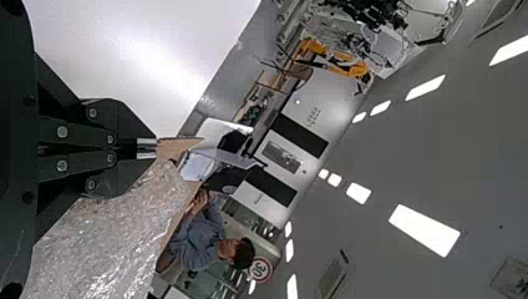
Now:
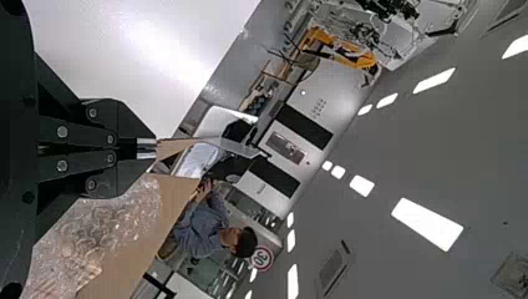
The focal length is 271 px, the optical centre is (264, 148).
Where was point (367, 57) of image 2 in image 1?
[360, 66]
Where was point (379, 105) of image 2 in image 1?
[372, 112]
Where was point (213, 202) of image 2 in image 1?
[210, 213]
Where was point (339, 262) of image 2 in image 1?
[338, 271]
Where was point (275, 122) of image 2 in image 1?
[271, 132]
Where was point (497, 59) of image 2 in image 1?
[485, 66]
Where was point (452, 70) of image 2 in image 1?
[442, 77]
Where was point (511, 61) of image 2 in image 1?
[498, 68]
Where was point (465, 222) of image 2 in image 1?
[461, 227]
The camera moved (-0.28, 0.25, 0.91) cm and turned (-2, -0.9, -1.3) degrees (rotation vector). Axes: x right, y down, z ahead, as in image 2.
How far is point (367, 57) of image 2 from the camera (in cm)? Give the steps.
Same point in image 1: (360, 66)
Lens distortion: small
Without the rotation = (360, 66) rotated by (2, 0.9, 1.3) degrees = (368, 57)
Disparity in x = 368 − 367 = 1 px, too small to triangulate
Depth by eye ≈ 574.6 cm
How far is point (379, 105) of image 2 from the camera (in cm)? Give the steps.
Same point in image 1: (372, 112)
Lens distortion: small
Without the rotation = (372, 112) rotated by (2, 0.9, 1.3) degrees = (378, 105)
Disparity in x = 378 − 379 = -1 px, too small to triangulate
Depth by eye ≈ 786.6 cm
